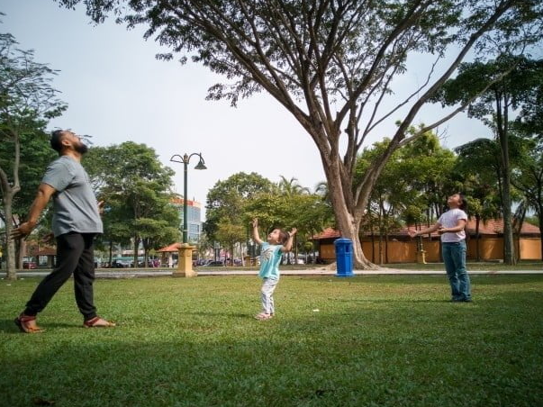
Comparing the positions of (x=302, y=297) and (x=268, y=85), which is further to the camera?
(x=268, y=85)

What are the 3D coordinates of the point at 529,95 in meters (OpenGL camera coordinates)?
(12.87, 5.36, -22.48)

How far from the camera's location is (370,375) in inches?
114

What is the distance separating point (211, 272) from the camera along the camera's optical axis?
67.7ft

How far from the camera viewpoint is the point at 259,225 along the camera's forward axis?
45.1 metres

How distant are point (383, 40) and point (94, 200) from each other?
16459 mm

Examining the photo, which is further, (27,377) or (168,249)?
(168,249)

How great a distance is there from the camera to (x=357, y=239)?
59.5 feet

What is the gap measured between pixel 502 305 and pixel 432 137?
110 ft

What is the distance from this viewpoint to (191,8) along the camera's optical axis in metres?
15.6

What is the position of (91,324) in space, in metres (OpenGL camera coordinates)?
(-1.89, -1.27, -4.75)

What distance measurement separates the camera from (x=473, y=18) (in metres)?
17.0

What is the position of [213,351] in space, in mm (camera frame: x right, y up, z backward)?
(-456, -1171, -3584)

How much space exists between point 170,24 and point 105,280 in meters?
9.47

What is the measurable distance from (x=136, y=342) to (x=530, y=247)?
2014 inches

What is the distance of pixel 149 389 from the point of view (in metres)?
2.66

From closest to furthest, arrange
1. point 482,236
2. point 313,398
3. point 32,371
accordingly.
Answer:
point 313,398 < point 32,371 < point 482,236

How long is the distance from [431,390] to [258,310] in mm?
3846

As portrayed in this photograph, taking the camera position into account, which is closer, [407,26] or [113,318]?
[113,318]

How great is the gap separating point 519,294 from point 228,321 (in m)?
5.56

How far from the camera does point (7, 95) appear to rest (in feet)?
51.4

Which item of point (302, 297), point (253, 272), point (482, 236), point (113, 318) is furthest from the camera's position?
point (482, 236)

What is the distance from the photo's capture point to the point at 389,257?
45.6m
